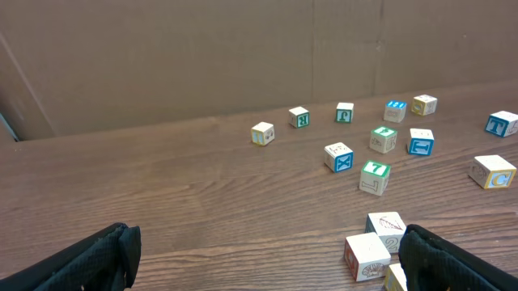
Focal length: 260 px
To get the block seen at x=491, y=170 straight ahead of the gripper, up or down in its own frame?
Down
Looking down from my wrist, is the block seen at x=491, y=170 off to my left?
Nope
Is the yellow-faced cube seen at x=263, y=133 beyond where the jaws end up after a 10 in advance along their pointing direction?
Yep
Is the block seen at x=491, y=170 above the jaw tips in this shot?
Yep
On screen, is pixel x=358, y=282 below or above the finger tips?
Below
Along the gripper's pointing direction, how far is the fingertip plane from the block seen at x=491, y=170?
About 0.200 m
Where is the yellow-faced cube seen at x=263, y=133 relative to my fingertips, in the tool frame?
Right by 0.006 m, then down by 0.112 m, then forward by 0.355 m
